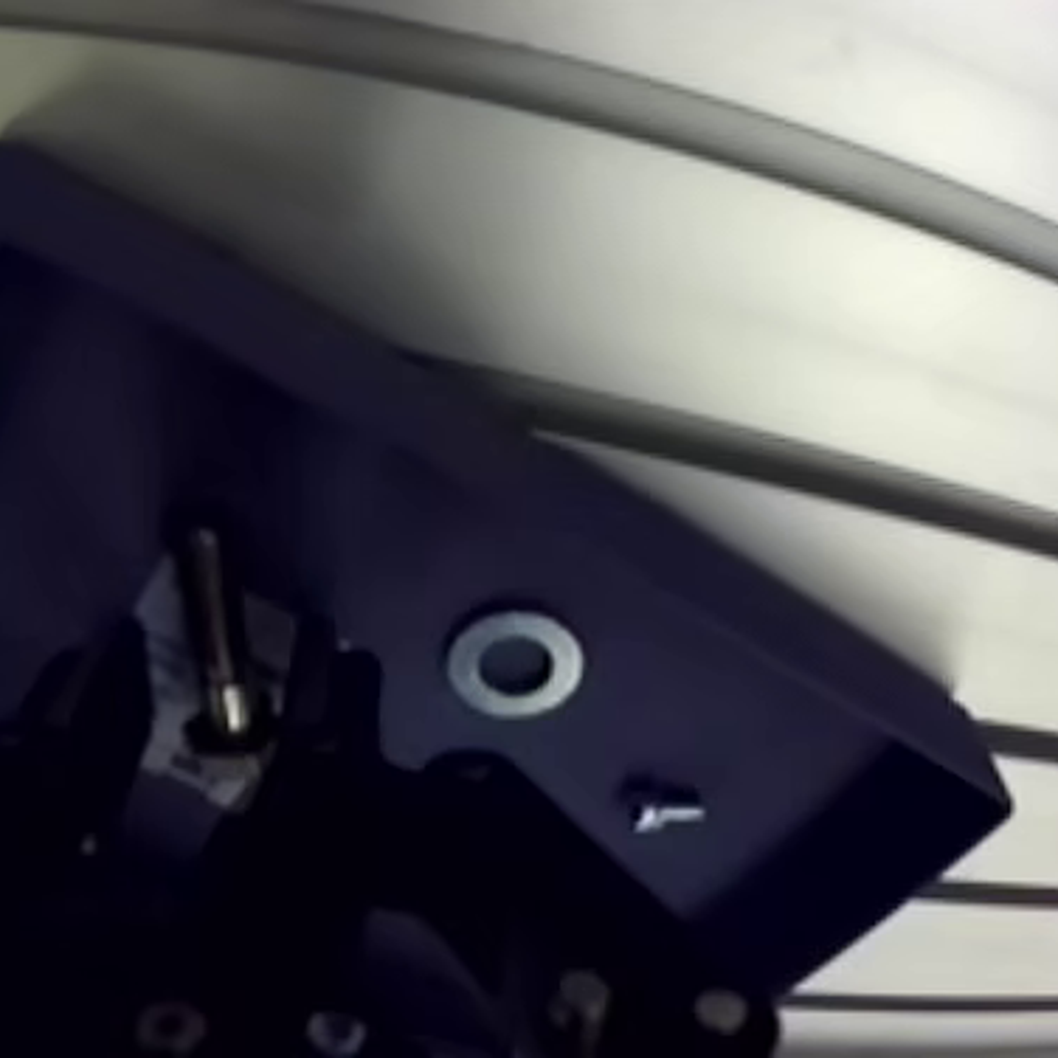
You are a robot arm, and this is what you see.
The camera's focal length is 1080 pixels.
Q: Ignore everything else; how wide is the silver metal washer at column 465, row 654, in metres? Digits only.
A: 0.024
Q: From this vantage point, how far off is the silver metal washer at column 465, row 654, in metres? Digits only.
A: 0.184
